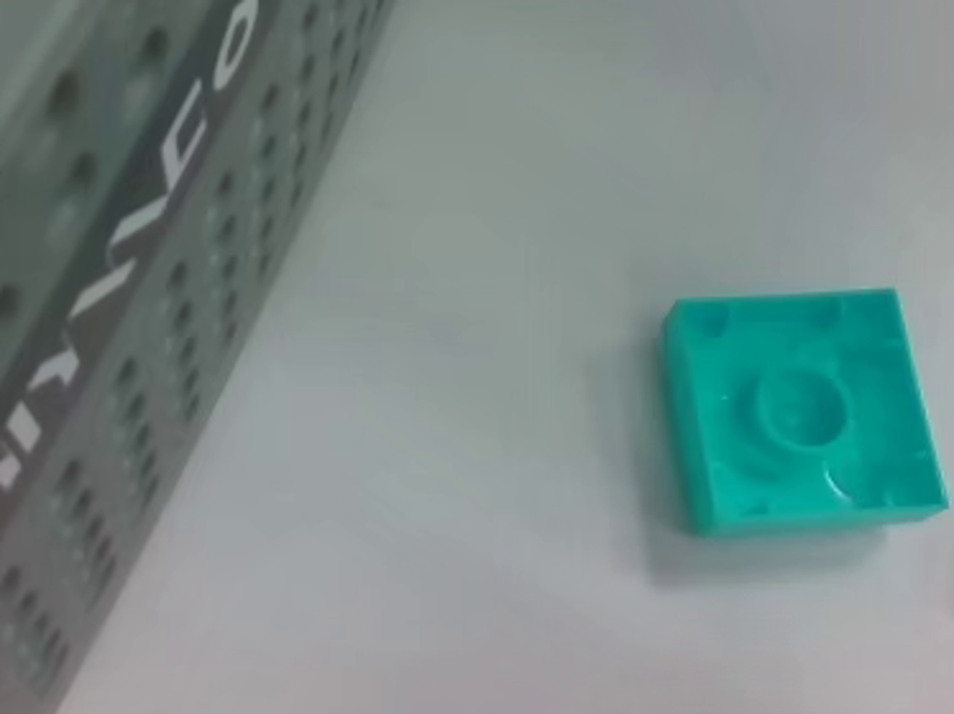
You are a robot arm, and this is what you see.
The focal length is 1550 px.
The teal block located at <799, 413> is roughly 34 mm across.
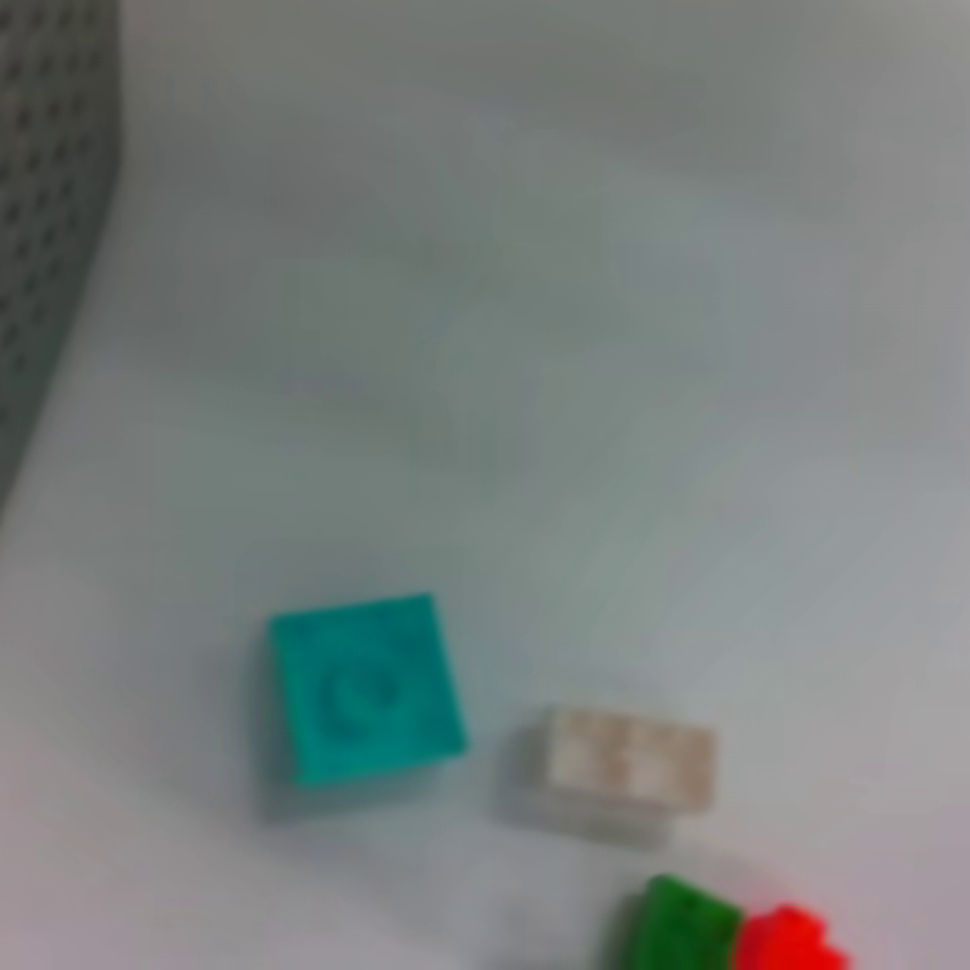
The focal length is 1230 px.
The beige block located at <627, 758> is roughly 16 mm across.
